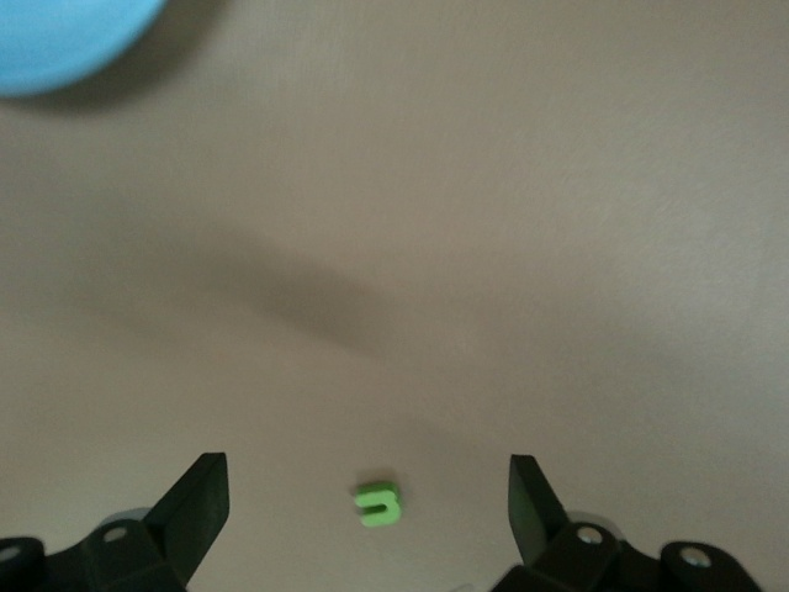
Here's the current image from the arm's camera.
### What is the forward (approach-axis) distance from the jaw tips to the blue plate at column 56, row 42?
(1) 7.5 cm (2) 11.6 cm (3) 4.8 cm
3

### Is the blue plate at column 56, row 42 left or right of the gripper, and by how much?
(1) 13.3 cm right (2) 13.3 cm left
2

### gripper cam: up or down to line up with the blue plate at column 56, row 42?
(1) down (2) up
2

